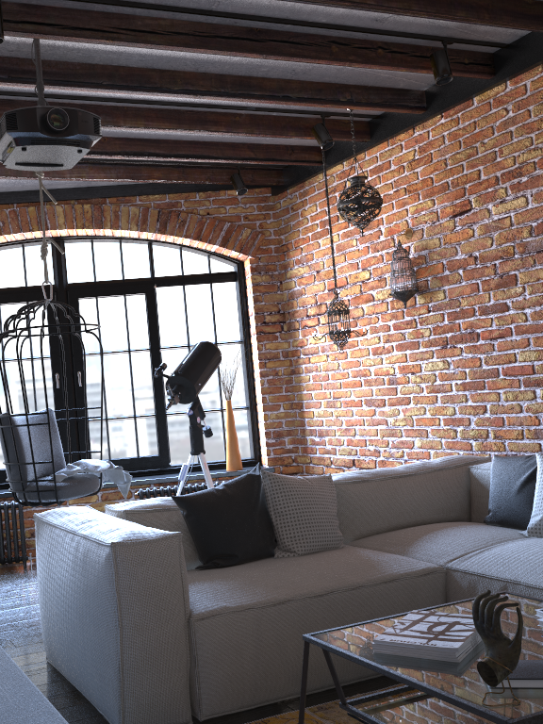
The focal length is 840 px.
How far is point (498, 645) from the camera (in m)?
1.74
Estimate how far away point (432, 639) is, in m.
2.21
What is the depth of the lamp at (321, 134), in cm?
499.5
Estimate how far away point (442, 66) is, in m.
4.01
